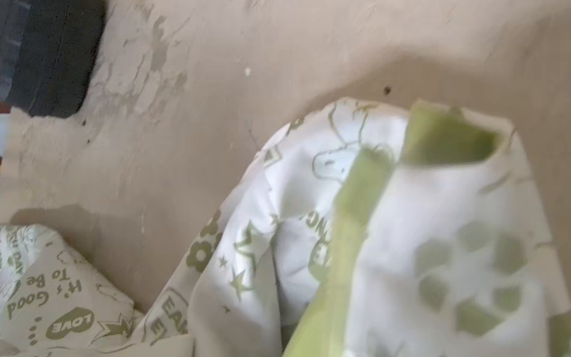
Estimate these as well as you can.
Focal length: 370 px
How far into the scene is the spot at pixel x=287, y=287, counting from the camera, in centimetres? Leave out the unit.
17.7
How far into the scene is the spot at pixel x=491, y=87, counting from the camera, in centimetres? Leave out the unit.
15.3
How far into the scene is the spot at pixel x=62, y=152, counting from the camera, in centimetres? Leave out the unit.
48.0
